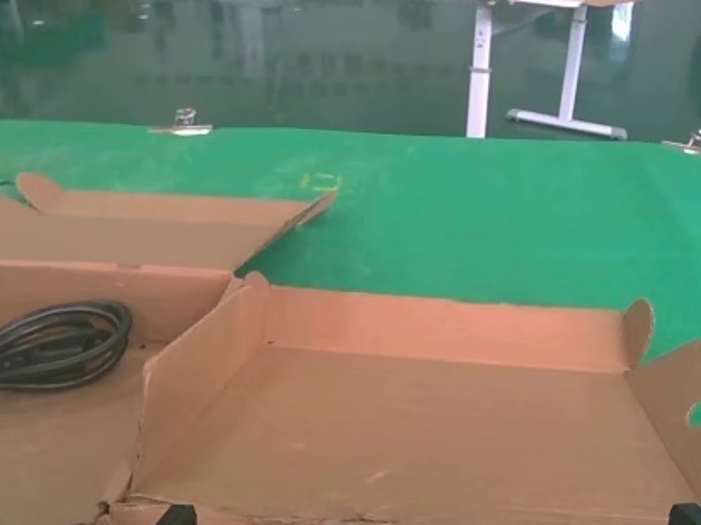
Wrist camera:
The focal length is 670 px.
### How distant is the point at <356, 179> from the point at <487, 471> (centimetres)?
38.6

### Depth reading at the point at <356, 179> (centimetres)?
63.7

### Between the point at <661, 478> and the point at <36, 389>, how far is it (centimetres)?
32.9

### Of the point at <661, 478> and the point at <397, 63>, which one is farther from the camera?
point at <397, 63>

